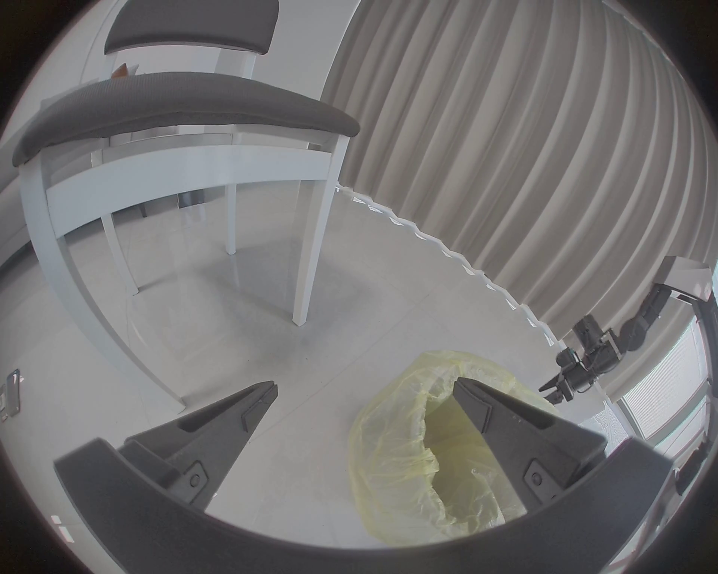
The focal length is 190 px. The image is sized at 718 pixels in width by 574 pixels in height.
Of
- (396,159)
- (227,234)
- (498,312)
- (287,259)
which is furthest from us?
(396,159)

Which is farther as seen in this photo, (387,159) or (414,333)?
(387,159)

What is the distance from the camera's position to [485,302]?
92.0cm

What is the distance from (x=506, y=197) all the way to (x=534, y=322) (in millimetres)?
789

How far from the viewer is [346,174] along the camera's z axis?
1.53 m

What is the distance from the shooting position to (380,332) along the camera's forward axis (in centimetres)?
56.0

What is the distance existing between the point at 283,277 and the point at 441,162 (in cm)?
120.9

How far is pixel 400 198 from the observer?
52.04 inches

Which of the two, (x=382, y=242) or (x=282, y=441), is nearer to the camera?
(x=282, y=441)

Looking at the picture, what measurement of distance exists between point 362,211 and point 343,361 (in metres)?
1.13

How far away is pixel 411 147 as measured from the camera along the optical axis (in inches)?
45.61

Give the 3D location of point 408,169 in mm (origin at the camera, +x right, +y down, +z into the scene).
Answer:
(354, -850, 1222)

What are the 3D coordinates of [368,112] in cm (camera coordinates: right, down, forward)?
(7.0, -138.1, 118.9)

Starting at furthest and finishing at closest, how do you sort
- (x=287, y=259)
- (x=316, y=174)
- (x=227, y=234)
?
(x=287, y=259)
(x=227, y=234)
(x=316, y=174)

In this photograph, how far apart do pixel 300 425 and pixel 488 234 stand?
1285 mm

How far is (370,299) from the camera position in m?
0.65

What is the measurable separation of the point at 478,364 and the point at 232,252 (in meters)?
0.75

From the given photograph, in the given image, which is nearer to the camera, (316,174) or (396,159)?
(316,174)

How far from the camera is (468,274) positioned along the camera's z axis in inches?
43.19

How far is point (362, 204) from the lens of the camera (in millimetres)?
1441

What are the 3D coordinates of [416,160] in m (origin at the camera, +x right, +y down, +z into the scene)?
(0.390, -0.874, 1.144)

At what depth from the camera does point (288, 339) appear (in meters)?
0.45

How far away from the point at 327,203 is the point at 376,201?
4.153 ft
